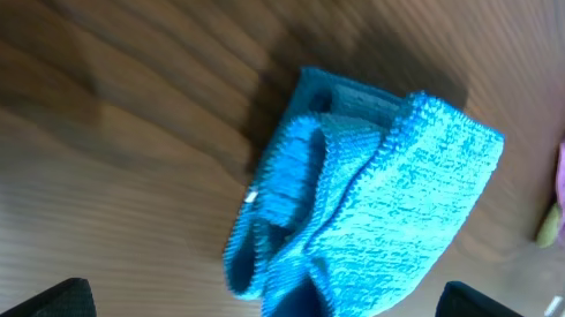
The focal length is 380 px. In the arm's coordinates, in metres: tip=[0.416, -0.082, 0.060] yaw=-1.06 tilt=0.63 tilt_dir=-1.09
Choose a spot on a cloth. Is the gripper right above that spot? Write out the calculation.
Cloth: pixel (377, 166)
Going straight down, the gripper lands at: (150, 183)
Gap right in the picture ≈ 0.073 m
Gap up in the picture ≈ 0.008 m
Picture right, in the arm's axes = (cos(yaw), sin(yaw)) = (cos(-1.06), sin(-1.06)) = (0.489, -0.872)
Picture up, in the arm's axes = (-sin(yaw), cos(yaw)) = (0.872, 0.489)
Move = gap right × picture right + gap up × picture up = 0.073 × (0.489, -0.872) + 0.008 × (0.872, 0.489) = (0.043, -0.060) m
Target = tip + move = (0.416, -0.082) + (0.043, -0.060) = (0.459, -0.142) m
Length of the move = √(0.043² + (-0.060)²) = 0.074 m
Lined up (within 0.02 m)? 0.074 ≥ 0.02, so no
